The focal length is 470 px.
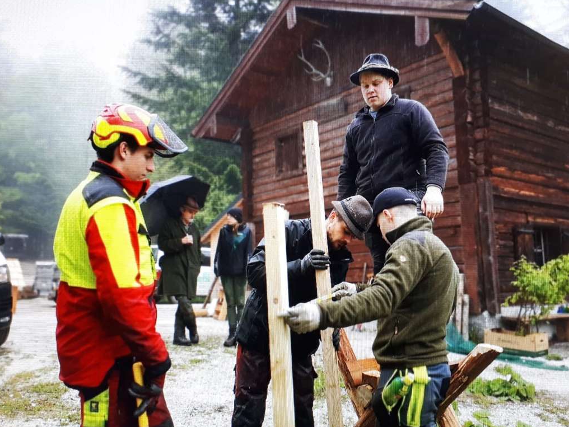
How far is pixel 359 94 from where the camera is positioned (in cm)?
1043

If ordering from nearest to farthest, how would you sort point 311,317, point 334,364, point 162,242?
point 311,317, point 334,364, point 162,242

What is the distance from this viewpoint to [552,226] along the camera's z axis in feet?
31.3

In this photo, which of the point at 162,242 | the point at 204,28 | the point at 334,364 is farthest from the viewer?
the point at 204,28

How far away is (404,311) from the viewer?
2035 mm

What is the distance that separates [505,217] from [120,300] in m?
8.30

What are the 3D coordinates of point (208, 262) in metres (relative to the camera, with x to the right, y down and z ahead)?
(-3.31, 2.13, 20.55)

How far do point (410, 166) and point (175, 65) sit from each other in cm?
2147

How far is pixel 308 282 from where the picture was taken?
2.60 metres

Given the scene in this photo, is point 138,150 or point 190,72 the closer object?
point 138,150

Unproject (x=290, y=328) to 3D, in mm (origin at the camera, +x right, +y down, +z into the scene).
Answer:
(27, 476, 1932)

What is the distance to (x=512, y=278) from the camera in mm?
8505

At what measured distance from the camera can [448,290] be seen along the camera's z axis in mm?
2028

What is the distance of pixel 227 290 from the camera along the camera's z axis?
7642mm

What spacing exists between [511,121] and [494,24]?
1975 millimetres

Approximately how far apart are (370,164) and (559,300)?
5486mm

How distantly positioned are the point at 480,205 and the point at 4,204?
3336cm

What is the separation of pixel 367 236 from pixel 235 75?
982 cm

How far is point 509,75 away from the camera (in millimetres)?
9096

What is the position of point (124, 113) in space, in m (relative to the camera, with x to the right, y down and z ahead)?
(-0.65, -0.40, 1.93)

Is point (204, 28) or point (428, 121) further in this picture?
point (204, 28)

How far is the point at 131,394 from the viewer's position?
184 cm
